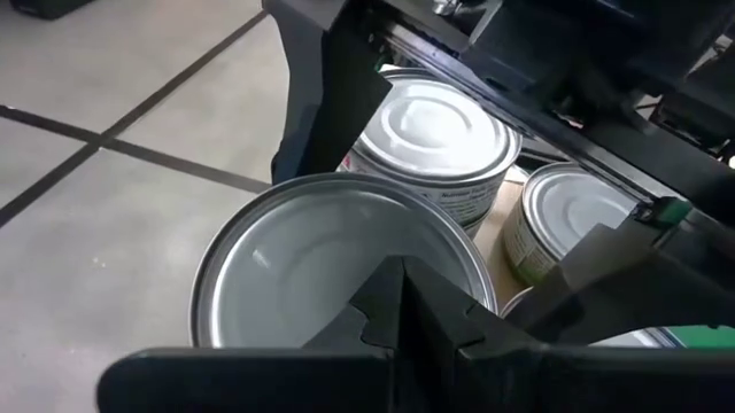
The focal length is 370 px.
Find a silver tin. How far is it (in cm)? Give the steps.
Pixel: (300, 247)
Edges: (195, 280), (463, 233)
Size in pixels = √((463 - 195)² + (280 - 233)²) = 272 px
Physical size ≈ 8.4 cm
Distance from the camera = focal length · physical size / size in pixels = 370 · 8.4 / 272 = 11.4 cm
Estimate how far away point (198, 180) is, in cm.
151.8
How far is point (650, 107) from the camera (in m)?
0.09
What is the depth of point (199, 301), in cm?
11.0
